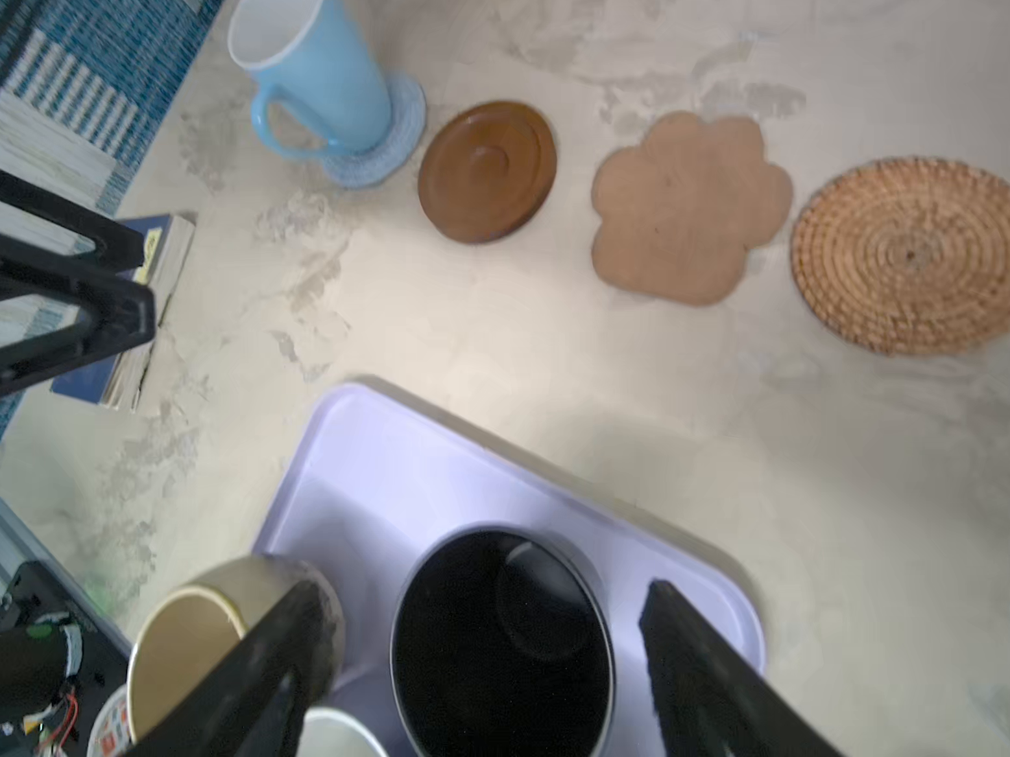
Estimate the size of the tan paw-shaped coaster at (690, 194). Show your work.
Physical span ≈ 12.1 cm
Opposite edges: (682, 302), (699, 118)
Span in pixels = √((699 − 682)² + (302 − 118)²) = 185 px
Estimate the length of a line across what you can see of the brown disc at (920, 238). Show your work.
Physical span ≈ 10.4 cm
Opposite edges: (920, 158), (920, 354)
Span in pixels = 354 − 158 = 196 px
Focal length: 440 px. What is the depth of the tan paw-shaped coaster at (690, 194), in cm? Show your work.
Depth = focal length × physical span ÷ span in pixels = 440 × 12.1 ÷ 185 = 28.8 cm
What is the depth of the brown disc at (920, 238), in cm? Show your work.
Depth = focal length × physical span ÷ span in pixels = 440 × 10.4 ÷ 196 = 23.3 cm
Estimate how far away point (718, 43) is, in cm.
30.4
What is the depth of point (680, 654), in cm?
7.9
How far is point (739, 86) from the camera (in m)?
0.292
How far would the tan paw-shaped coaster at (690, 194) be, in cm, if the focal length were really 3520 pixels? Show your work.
Depth = focal length × physical span ÷ span in pixels = 3520 × 12.1 ÷ 185 = 230.2 cm
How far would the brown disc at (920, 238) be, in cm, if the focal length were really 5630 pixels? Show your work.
Depth = focal length × physical span ÷ span in pixels = 5630 × 10.4 ÷ 196 = 298.7 cm
